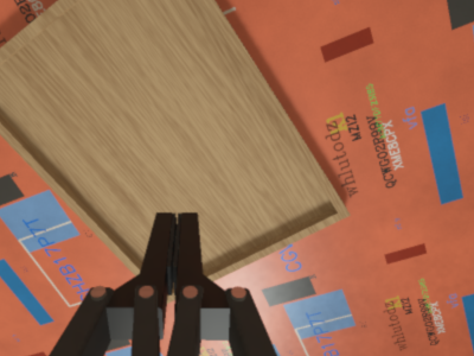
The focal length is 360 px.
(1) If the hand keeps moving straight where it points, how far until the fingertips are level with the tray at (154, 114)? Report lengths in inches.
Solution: 3.7 in
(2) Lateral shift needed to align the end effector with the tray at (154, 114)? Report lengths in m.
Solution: Left: 0.020 m
